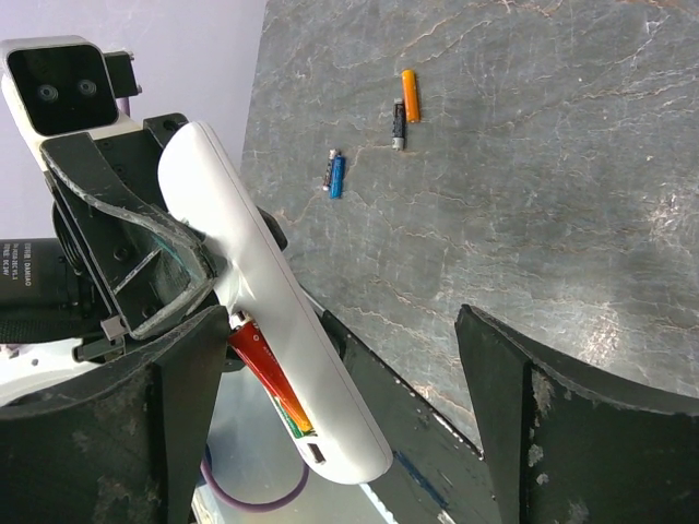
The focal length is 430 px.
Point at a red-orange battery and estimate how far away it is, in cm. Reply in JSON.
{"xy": [260, 364], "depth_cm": 14.8}
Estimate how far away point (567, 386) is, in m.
0.079
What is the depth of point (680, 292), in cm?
21.2
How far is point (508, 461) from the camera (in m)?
0.104
